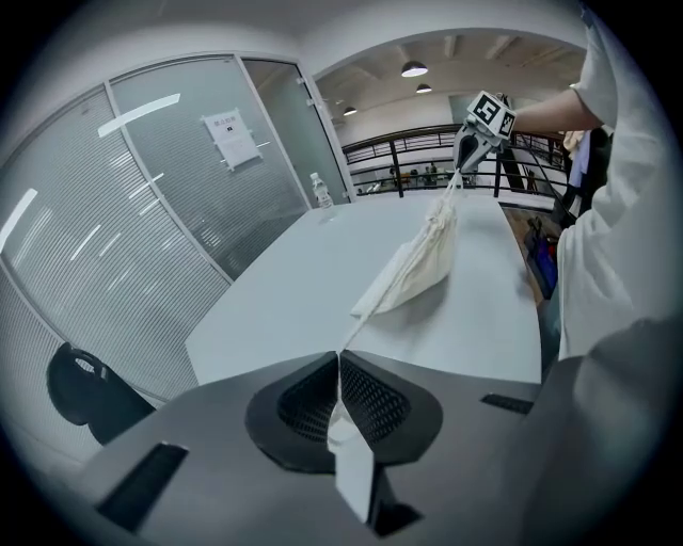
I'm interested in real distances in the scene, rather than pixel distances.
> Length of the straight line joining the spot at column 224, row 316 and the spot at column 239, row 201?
38.6 inches
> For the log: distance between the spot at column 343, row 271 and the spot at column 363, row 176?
130.1 inches
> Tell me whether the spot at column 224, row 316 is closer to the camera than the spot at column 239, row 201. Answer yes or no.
yes
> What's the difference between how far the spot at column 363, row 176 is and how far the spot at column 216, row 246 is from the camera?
81.6 inches
